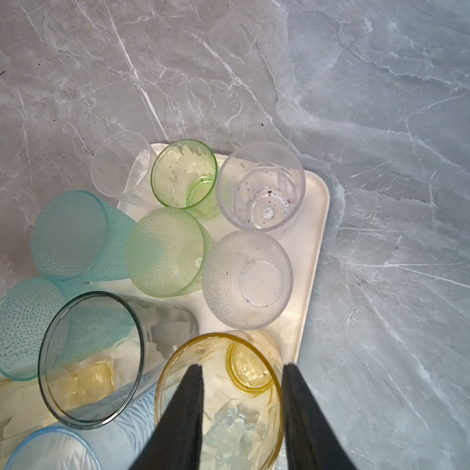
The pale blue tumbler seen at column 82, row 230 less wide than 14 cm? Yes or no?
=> yes
